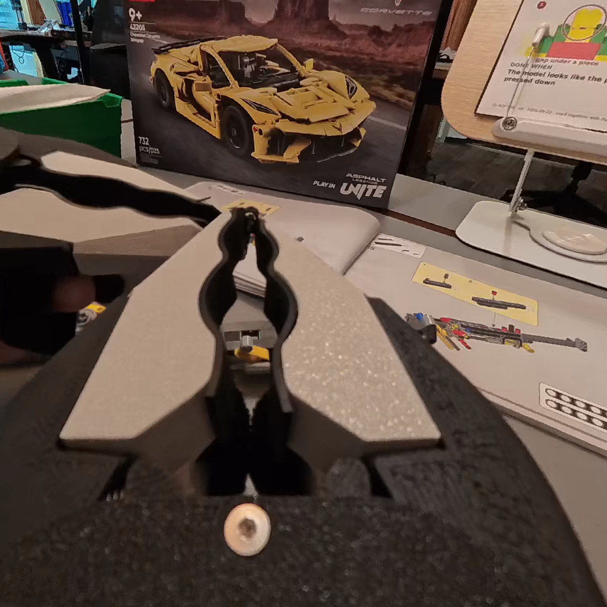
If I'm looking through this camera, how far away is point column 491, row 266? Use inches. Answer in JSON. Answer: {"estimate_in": 16.6}
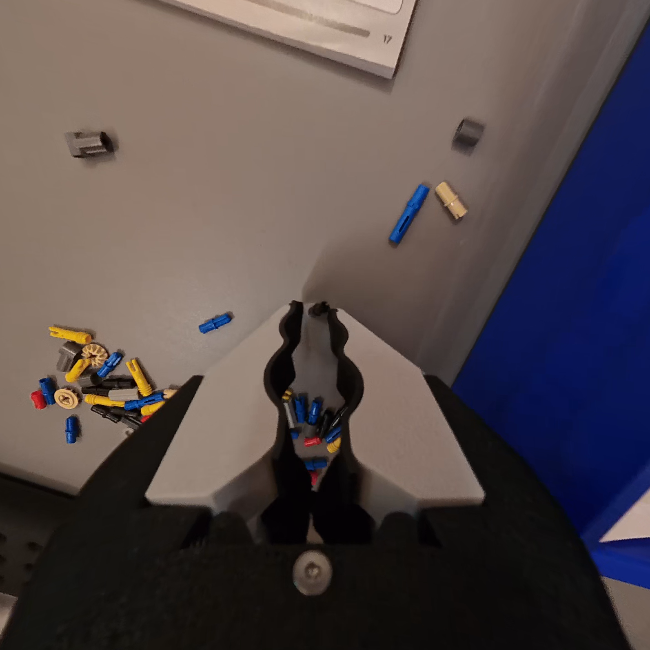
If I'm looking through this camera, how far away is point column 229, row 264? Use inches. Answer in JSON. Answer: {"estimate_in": 6.1}
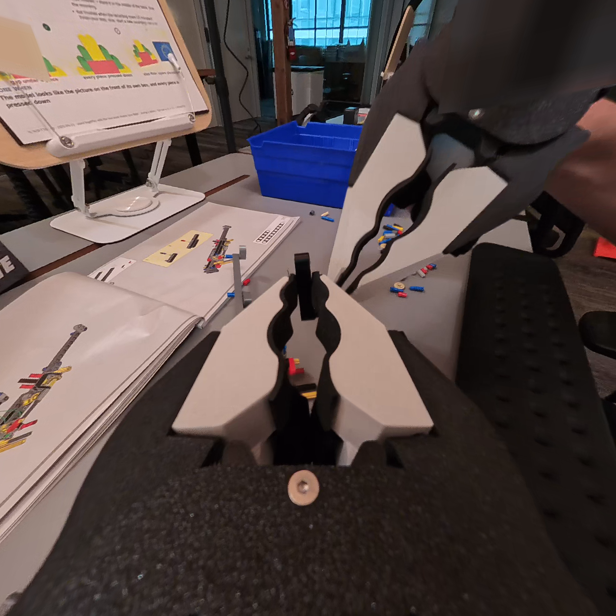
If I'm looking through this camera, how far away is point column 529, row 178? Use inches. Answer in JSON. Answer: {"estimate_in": 4.7}
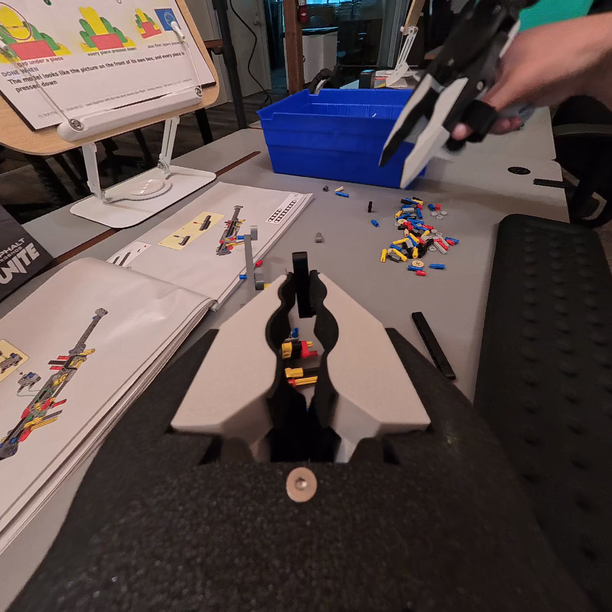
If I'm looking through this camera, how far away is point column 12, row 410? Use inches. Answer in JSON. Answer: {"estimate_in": 8.2}
